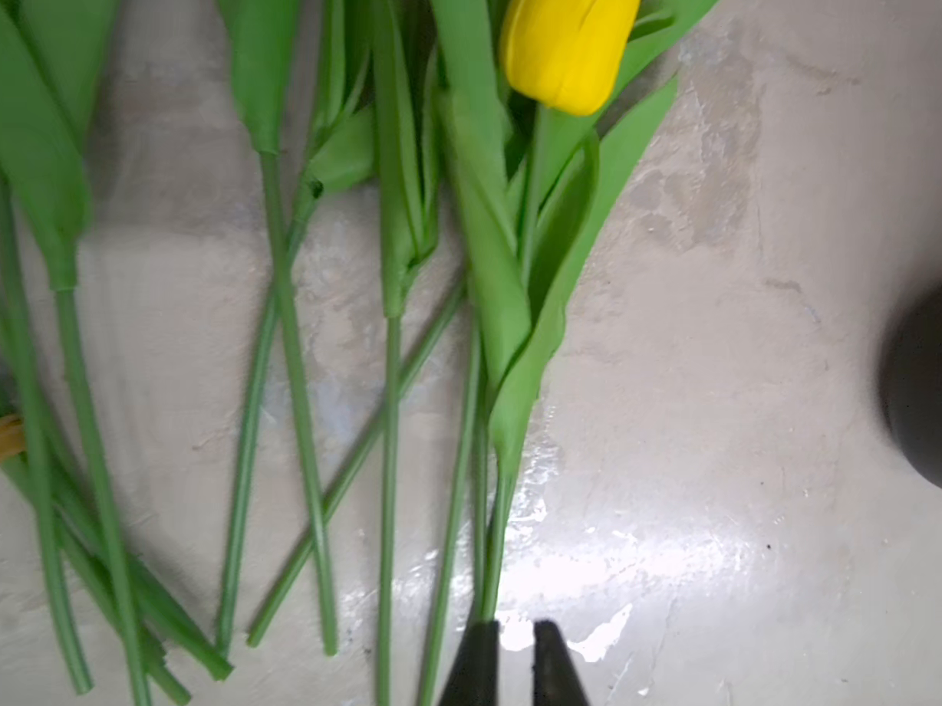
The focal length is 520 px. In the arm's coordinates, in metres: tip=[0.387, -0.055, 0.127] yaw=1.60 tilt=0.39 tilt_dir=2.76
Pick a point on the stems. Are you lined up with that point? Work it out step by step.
Stems: pixel (296, 392)
Spot straight below the gripper: (462, 468)
Error right in the image: about -0.057 m
Error up in the image: about 0.031 m
Image right, in the arm's axes = (cos(yaw), sin(yaw)) = (cos(1.60), sin(1.60)) = (-0.029, 1.000)
Image up, in the arm's axes = (-sin(yaw), cos(yaw)) = (-1.000, -0.029)
Move = error right * image right + error up * image up = -0.057 * (-0.029, 1.000) + 0.031 * (-1.000, -0.029) = (-0.029, -0.058) m
Target = tip + move = (0.387, -0.055) + (-0.029, -0.058) = (0.358, -0.113) m
Length of the move = sqrt((-0.029)^2 + (-0.058)^2) = 0.065 m
Lined up (within 0.02 m)? 0.065 >= 0.02, so no
